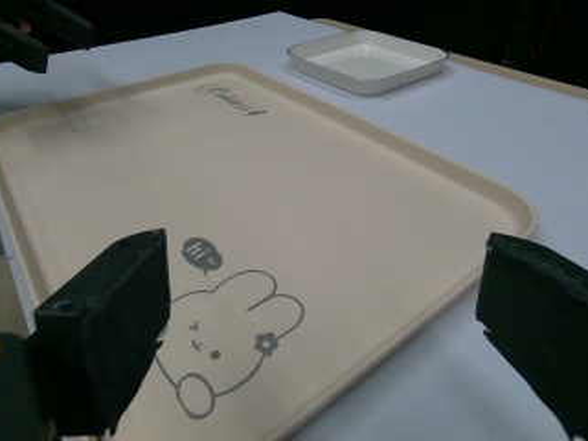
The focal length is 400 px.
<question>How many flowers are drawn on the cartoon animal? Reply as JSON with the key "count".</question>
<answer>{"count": 1}</answer>
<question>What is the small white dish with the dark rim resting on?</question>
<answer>the pale table surface</answer>
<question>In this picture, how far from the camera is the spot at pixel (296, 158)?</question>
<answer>31.1 cm</answer>
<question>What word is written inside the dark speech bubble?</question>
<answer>hi</answer>
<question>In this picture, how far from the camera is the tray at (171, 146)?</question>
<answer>32.9 cm</answer>
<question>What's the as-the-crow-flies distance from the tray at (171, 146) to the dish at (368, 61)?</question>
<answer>28.2 cm</answer>
